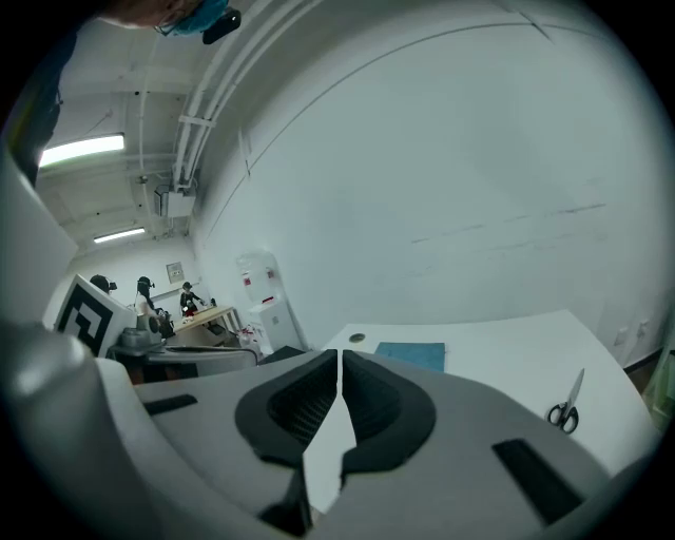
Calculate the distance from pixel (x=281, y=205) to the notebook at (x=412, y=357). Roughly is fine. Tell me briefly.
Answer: Roughly 1246 mm.
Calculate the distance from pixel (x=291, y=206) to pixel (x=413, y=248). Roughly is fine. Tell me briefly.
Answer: Roughly 870 mm.
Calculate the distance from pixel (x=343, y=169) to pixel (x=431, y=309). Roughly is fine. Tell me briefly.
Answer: Roughly 875 mm.
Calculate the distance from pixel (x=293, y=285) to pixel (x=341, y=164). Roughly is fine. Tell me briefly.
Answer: Roughly 951 mm.
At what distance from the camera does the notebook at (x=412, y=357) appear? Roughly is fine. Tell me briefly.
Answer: Depth: 414 mm.
